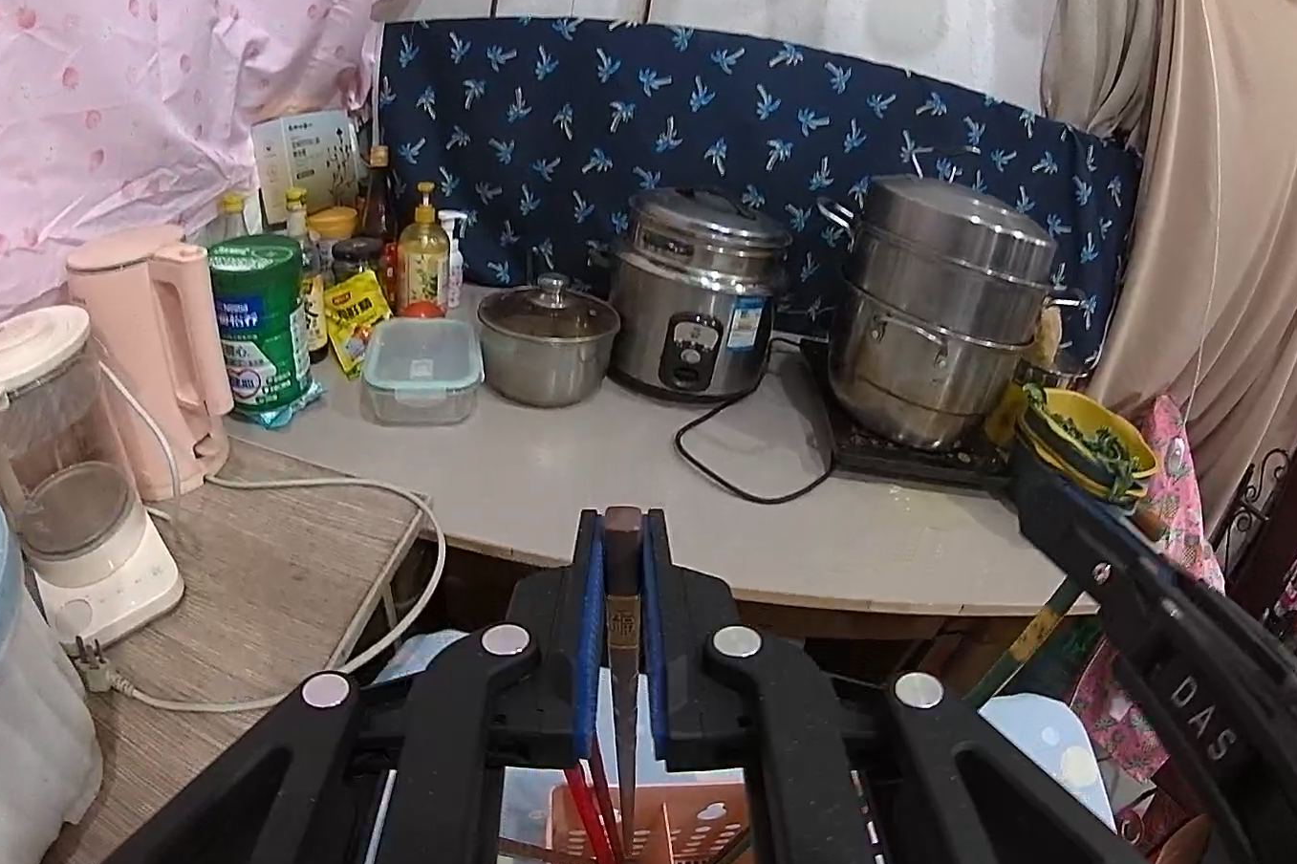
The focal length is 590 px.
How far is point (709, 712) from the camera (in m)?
0.068
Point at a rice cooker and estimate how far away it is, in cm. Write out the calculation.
Position in the image: (697, 280)
Opposite edges: (612, 283), (774, 306)
Size in pixels = sqrt((774 - 612)**2 + (306 - 283)**2) = 164 px
Actual size ~ 22.4 cm
Distance from the camera = focal length * actual size / size in pixels = 590 * 22.4 / 164 = 80.6 cm
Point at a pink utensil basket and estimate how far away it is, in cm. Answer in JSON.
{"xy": [686, 824], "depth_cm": 26.9}
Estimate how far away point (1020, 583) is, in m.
0.551
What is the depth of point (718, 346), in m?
0.767
